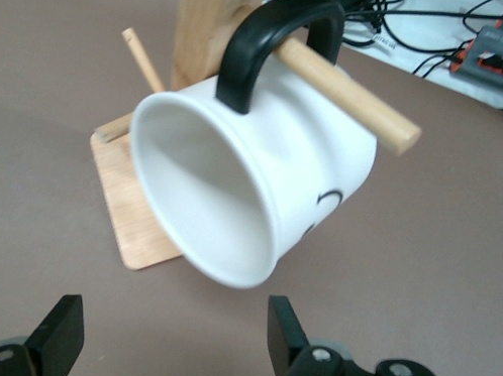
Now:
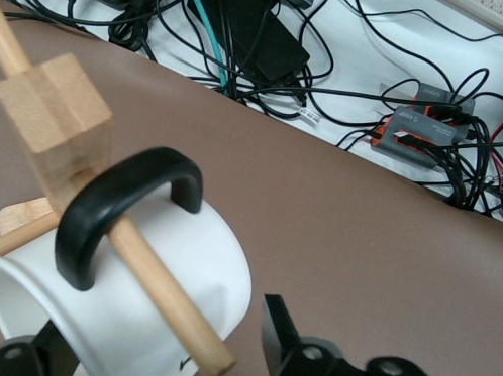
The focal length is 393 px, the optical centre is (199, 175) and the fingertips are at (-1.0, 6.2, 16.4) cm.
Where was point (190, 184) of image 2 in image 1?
[332, 28]
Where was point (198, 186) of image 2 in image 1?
[338, 32]
